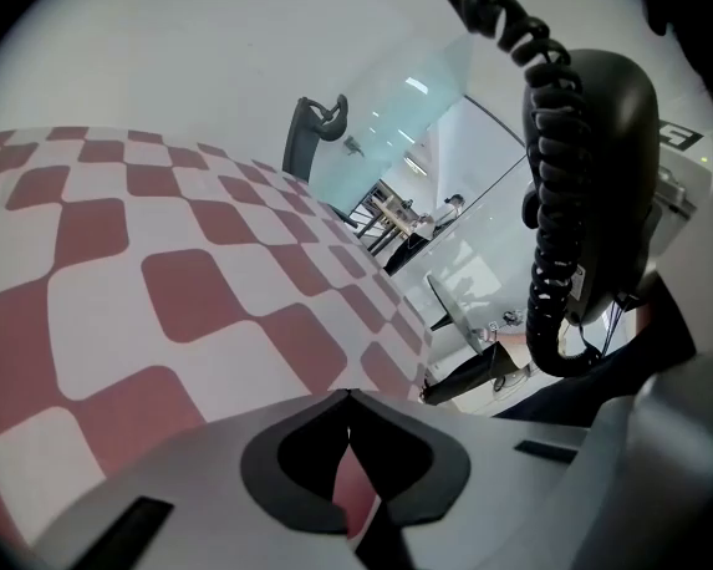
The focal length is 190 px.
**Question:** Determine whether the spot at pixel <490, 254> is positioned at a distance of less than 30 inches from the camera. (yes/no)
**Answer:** no

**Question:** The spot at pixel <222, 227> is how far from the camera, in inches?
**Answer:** 7.2 inches

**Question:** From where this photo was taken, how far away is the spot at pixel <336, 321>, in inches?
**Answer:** 8.7 inches

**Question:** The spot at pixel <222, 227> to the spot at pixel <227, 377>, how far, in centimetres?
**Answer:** 16.7 centimetres

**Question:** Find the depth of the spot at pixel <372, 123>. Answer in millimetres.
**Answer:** 1150 millimetres

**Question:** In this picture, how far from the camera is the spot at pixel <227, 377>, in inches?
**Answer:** 3.9 inches

